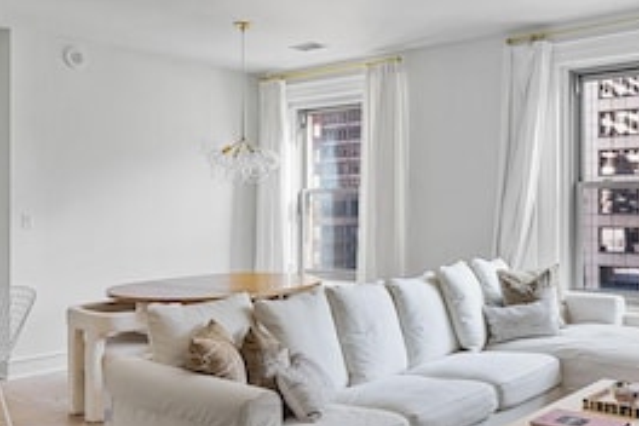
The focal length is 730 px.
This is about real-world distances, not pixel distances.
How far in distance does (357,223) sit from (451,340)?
2656 millimetres

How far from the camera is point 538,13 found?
4.75 meters

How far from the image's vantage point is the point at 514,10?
4718 millimetres

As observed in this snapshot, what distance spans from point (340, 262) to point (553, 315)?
112 inches

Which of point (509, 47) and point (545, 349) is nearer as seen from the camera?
point (545, 349)

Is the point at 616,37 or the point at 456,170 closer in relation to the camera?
the point at 616,37

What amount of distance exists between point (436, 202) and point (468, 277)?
4.89 ft

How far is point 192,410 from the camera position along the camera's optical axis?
2.58 metres

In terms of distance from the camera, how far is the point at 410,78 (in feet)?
19.6

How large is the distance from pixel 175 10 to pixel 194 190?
2141 mm

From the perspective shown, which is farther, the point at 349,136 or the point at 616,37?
the point at 349,136

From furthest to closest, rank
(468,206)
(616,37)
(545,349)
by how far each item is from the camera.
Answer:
(468,206) > (616,37) > (545,349)

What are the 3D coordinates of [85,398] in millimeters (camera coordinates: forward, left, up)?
(4582, 1361, -1112)

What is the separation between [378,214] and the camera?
6126 mm

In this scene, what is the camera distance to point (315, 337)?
10.9 ft

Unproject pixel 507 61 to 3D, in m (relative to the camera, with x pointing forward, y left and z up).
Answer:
(5.25, -1.41, 1.12)

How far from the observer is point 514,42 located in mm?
5213

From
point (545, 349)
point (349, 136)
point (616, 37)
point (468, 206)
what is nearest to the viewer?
point (545, 349)

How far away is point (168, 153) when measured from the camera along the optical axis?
6655 millimetres

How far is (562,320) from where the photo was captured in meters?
4.60

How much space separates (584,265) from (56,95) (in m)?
4.24

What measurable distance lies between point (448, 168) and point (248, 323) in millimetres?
2946

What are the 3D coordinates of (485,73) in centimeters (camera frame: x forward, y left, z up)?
(546, -129, 107)
